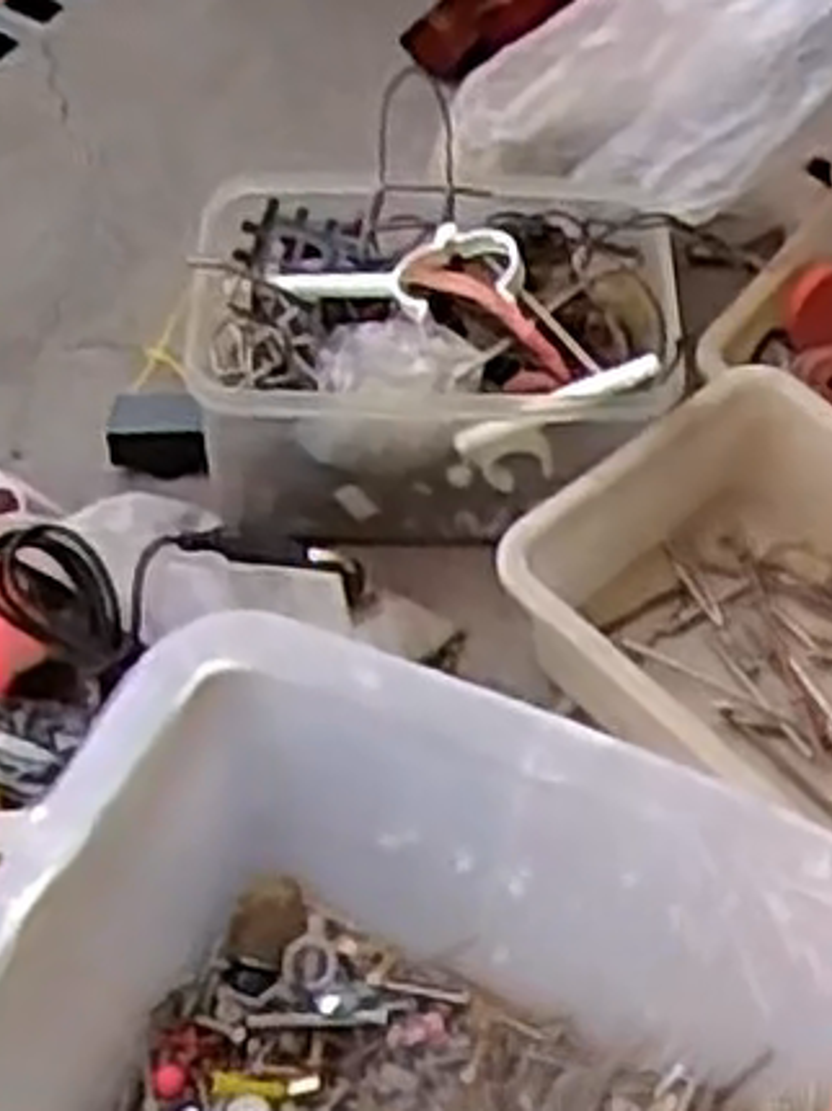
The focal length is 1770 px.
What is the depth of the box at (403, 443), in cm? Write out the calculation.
Edge pixels: (180, 364), (687, 364)
Actual size ≈ 22.1 cm
Size in the image = 687 - 180 = 507 px
Distance from the camera = focal length * actual size / size in the image = 1770 * 22.1 / 507 = 77.2 cm
